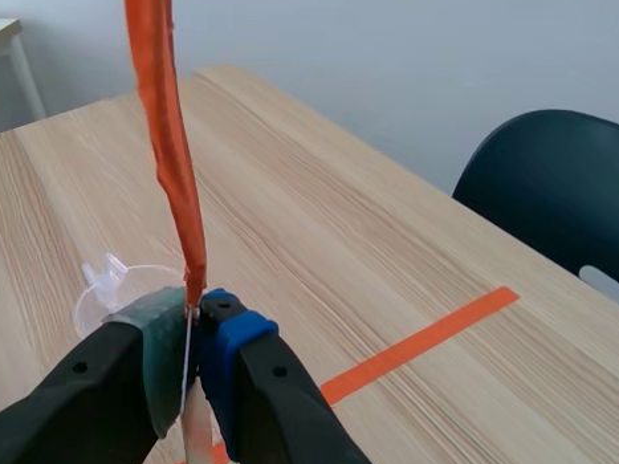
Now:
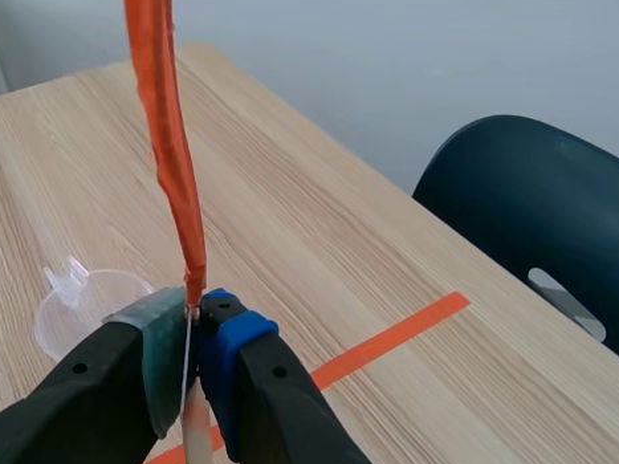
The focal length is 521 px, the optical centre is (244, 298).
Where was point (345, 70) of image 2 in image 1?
[376, 86]
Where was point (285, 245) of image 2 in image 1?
[323, 246]
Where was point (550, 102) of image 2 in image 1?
[590, 105]
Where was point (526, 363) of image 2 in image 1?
[585, 356]
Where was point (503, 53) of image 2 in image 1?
[537, 59]
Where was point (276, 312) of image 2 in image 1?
[314, 309]
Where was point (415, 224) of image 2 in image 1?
[456, 222]
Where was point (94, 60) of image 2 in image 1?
[130, 89]
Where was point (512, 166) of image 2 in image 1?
[555, 160]
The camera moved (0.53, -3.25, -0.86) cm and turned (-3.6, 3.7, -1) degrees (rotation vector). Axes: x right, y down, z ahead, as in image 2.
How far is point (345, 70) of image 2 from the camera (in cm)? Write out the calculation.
Match in image 1: (376, 86)
Lens distortion: small
With the camera's turn undone = (376, 86) rotated by (3.6, -3.7, 1) degrees = (348, 52)
Disparity in y = 52 - 70 = -18 px
Pixels from centre = 52 - 298 = -246 px
Depth = (focal length · move down - pixels from centre · move ahead) / disparity = (521 · (-3.25) - (-246) · (-0.86)) / (-18) = (-1693.25 - 211.56) / (-18) = -1904.81 / (-18) = 105.8 cm
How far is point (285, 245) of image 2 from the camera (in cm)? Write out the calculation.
Match in image 1: (323, 246)
Lens distortion: small
With the camera's turn undone = (323, 246) rotated by (3.6, -3.7, 1) degrees = (291, 214)
Disparity in y = 214 - 245 = -31 px
Pixels from centre = 214 - 298 = -84 px
Depth = (focal length · move down - pixels from centre · move ahead) / disparity = (521 · (-3.25) - (-84) · (-0.86)) / (-31) = (-1693.25 - 72.24) / (-31) = -1765.49 / (-31) = 57.0 cm
